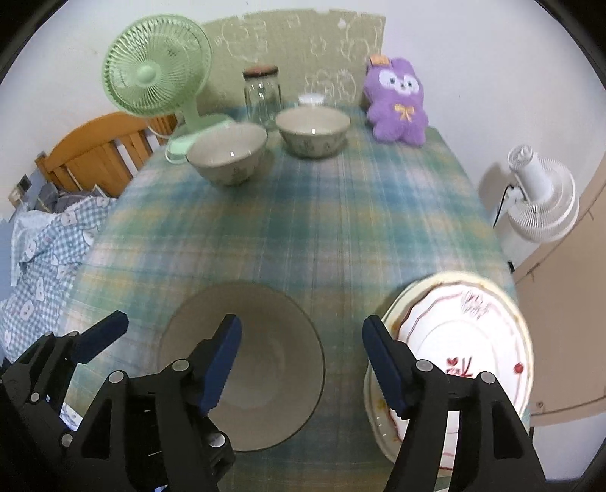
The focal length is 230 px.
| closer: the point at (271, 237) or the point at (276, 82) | The point at (271, 237) |
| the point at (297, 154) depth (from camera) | 38.6 cm |
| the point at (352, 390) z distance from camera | 19.2 cm |
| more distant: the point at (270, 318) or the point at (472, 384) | The point at (270, 318) |
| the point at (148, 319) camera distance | 23.1 cm |
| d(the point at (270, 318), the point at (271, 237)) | 14.2 cm |
